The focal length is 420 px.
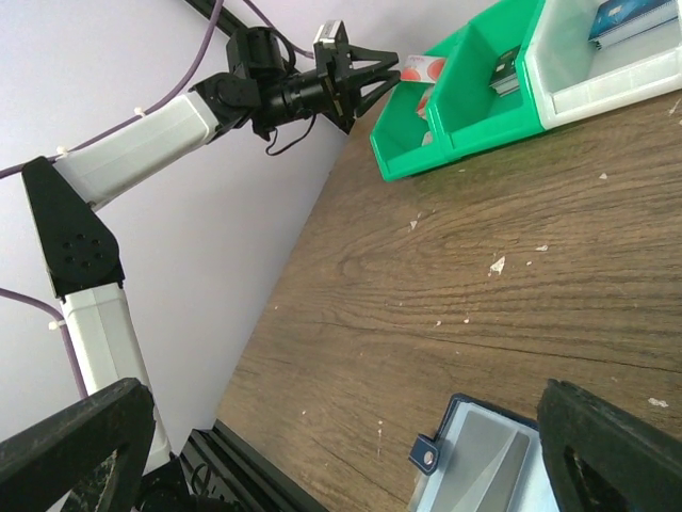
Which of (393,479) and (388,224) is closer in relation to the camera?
(393,479)

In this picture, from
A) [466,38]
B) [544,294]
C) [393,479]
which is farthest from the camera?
[466,38]

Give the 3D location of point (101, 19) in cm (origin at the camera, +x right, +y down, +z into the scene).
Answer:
(-41.6, -41.4, 72.1)

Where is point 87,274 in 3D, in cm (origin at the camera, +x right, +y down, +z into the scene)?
(-24.0, 1.8, 39.4)

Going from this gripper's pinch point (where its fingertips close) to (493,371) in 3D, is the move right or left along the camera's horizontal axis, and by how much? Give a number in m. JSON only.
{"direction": "right", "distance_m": 0.121}

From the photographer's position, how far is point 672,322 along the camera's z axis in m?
0.248

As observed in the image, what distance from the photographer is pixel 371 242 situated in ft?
1.924

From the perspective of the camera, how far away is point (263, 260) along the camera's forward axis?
851mm

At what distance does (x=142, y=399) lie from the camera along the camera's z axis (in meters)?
0.091

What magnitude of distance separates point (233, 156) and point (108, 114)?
229mm

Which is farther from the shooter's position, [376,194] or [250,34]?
[376,194]

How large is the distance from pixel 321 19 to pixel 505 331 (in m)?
0.677

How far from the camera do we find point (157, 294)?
73.6cm

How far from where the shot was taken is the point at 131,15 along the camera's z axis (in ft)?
2.457

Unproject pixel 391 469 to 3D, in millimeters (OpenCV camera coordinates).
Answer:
(46, 185, 357)

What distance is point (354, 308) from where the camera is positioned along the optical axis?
53.4cm

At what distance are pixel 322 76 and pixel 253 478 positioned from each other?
0.511 m

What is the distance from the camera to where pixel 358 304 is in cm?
53.2

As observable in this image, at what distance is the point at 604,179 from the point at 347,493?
0.354 meters

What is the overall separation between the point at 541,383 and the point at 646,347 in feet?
0.227

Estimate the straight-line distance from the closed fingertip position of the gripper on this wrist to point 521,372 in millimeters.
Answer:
258

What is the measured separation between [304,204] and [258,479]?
56.0cm

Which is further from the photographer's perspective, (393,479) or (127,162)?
(127,162)

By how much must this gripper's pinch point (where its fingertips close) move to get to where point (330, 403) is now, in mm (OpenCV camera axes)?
(-11, 133, 376)

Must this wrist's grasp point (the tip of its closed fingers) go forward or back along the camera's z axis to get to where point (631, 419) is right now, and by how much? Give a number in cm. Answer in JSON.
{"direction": "back", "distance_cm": 2.2}

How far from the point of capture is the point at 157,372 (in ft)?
2.384

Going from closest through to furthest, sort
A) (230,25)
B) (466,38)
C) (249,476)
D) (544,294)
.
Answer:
(544,294), (466,38), (249,476), (230,25)
